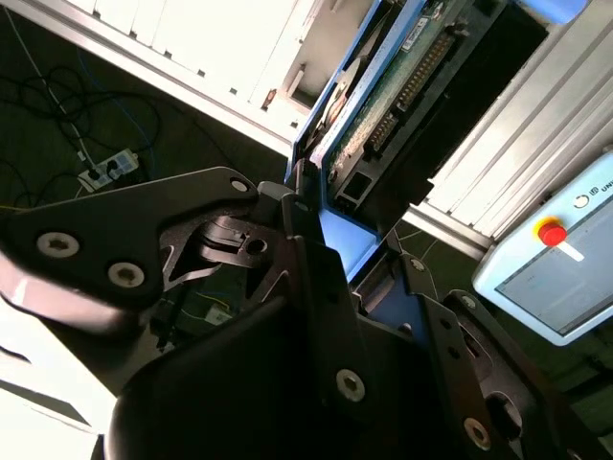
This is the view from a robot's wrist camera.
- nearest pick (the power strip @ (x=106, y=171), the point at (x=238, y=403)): the point at (x=238, y=403)
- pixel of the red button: (x=548, y=234)
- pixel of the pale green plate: not visible
